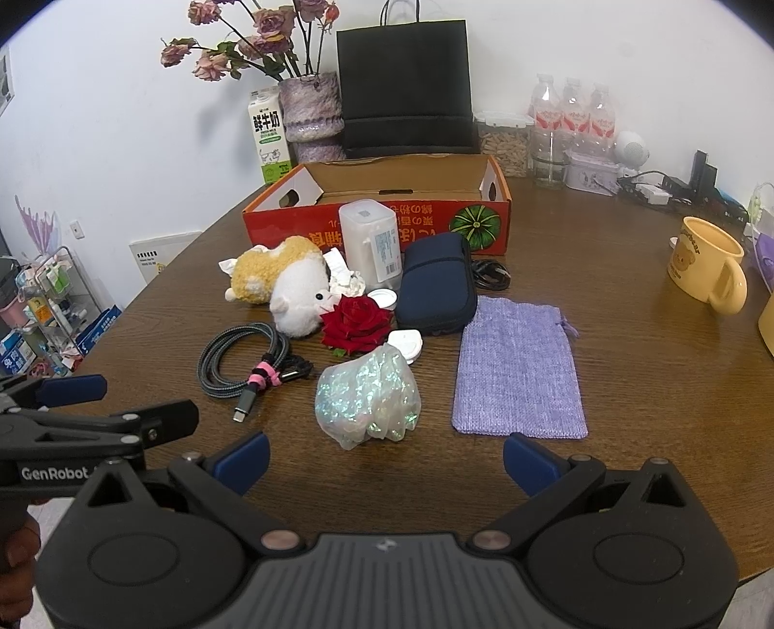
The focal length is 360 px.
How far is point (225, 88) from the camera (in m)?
0.675
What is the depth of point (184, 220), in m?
0.995
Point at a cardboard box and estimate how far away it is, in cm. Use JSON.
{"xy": [455, 208], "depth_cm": 37.1}
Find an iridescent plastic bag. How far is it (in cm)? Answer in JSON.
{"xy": [366, 396], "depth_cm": 20.9}
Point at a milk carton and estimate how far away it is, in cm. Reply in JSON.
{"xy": [264, 112], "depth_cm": 63.2}
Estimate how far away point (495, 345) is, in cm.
28.7
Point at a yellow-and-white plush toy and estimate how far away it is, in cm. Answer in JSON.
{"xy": [289, 276], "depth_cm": 32.6}
